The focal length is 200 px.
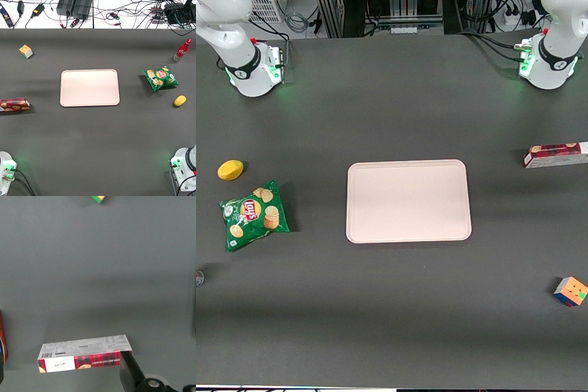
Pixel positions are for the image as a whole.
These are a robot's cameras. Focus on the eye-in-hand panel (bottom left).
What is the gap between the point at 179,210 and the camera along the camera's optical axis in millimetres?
496

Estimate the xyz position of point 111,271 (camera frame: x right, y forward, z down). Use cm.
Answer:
(3.5, 52.4, -5.8)

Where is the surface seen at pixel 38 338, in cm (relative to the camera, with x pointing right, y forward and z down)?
(-16.8, 56.1, 12.7)

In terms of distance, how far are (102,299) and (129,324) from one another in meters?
0.106

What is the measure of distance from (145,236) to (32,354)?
17.56 inches

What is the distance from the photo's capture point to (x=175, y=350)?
0.611 meters

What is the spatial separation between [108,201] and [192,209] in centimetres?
20.1

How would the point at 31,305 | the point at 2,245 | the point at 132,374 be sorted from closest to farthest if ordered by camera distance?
the point at 132,374
the point at 2,245
the point at 31,305

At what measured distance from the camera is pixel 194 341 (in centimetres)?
60.8

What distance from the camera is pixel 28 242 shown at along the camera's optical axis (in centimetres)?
48.0

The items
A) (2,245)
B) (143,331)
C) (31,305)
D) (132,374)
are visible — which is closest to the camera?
(132,374)

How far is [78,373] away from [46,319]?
0.195 metres

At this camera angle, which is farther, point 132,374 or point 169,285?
point 169,285

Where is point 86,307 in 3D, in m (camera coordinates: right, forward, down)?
(-0.033, 0.547, 0.038)

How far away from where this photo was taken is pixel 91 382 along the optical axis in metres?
0.622

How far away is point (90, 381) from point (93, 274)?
13.12 inches

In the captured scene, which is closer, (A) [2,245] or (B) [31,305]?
(A) [2,245]

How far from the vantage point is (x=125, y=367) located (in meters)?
0.134

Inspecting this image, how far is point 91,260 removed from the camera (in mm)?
510

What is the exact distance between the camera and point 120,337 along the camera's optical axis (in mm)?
569

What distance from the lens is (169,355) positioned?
0.616m

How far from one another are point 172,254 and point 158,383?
0.471 metres

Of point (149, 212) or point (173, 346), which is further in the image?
point (173, 346)
